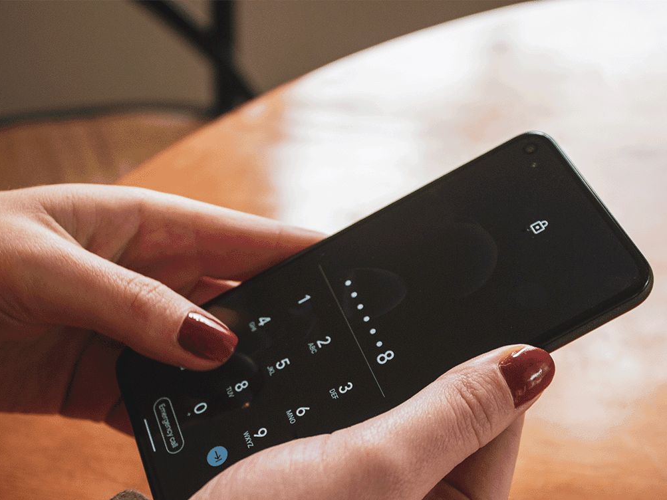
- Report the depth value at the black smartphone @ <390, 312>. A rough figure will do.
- 22 centimeters
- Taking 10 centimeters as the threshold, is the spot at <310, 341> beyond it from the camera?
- Yes
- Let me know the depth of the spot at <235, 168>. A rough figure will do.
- 29 centimeters
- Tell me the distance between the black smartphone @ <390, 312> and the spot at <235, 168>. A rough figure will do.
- 10 centimeters
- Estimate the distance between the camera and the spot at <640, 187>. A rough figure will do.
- 28 centimeters
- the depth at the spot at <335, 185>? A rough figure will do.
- 28 centimeters
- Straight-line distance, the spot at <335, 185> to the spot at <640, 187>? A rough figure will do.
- 10 centimeters
